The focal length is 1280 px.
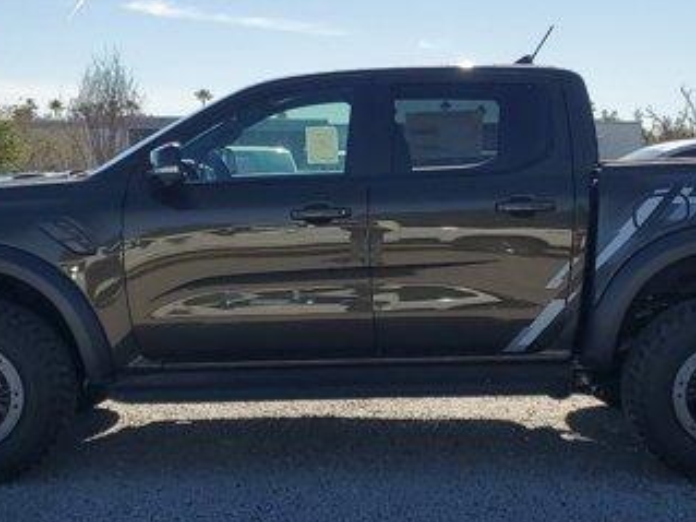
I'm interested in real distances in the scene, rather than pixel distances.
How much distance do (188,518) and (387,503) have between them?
0.88 meters

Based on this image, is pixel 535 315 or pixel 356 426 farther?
pixel 356 426

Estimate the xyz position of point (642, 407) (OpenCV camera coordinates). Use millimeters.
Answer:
(1376, 683, 5936)

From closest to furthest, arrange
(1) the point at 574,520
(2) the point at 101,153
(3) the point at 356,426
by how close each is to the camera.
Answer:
1. (1) the point at 574,520
2. (3) the point at 356,426
3. (2) the point at 101,153

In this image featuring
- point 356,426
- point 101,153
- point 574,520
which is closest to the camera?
point 574,520

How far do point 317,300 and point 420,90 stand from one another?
3.78ft

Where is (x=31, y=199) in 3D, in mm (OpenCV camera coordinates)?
(-1502, -290, 6145)

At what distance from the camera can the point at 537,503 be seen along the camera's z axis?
5.67 m

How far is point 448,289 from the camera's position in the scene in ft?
19.9

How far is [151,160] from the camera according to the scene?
6.07 meters

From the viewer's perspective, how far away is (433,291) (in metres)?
6.07

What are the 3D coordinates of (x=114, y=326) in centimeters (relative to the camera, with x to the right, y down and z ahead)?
(-110, 31, 609)

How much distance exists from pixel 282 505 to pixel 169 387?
0.82 meters

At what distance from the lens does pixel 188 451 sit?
685cm

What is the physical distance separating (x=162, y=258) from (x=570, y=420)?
2.77 m

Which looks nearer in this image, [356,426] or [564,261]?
[564,261]

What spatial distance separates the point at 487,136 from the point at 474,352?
1050 mm

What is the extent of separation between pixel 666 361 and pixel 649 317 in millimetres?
552

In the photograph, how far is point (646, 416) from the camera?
593 centimetres

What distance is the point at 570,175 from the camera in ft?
20.0

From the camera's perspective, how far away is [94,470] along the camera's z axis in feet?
21.1

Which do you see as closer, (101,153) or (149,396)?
(149,396)

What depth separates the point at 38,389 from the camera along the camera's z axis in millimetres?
6014
